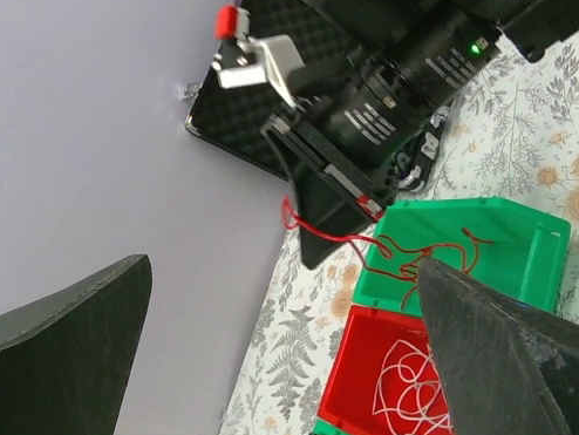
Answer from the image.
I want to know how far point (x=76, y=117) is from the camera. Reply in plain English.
It's roughly 60.5 centimetres from the lens.
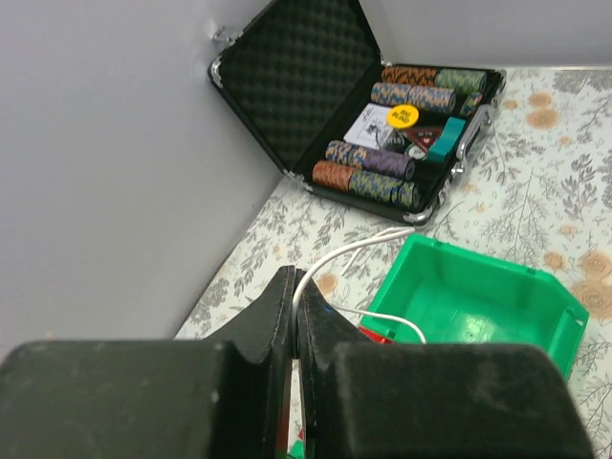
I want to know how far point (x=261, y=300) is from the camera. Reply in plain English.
It's roughly 10.6 centimetres from the lens.
